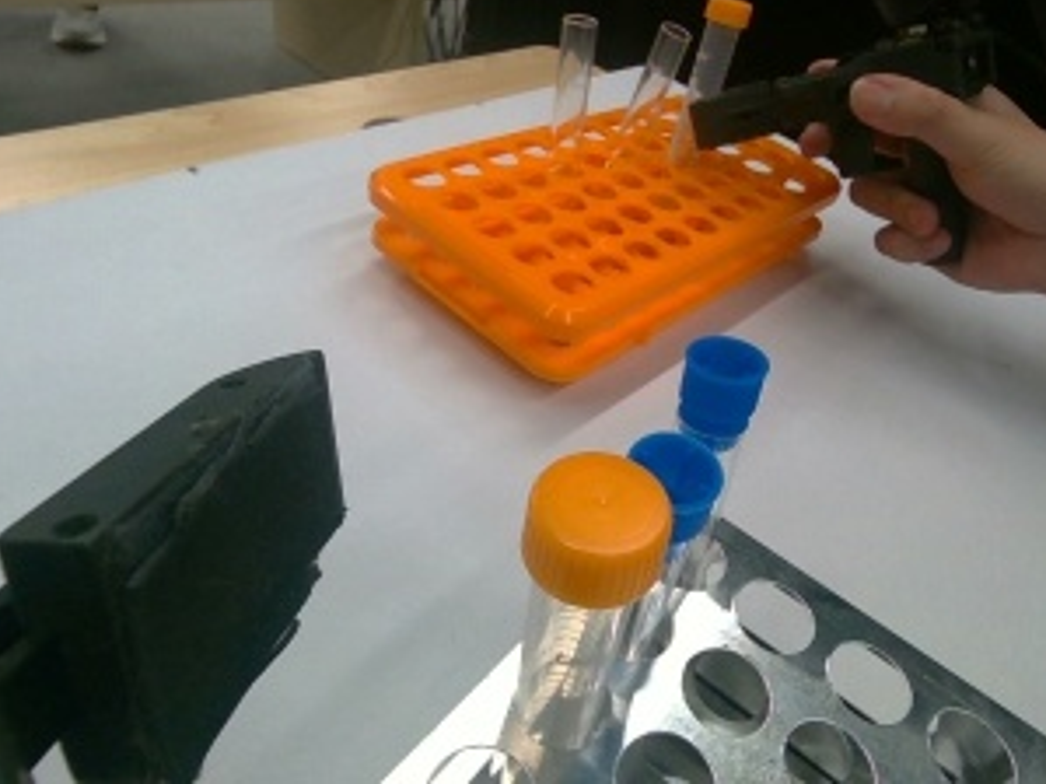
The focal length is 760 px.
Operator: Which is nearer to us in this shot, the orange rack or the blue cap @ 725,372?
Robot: the blue cap
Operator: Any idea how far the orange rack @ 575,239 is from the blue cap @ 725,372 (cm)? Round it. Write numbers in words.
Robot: nineteen centimetres
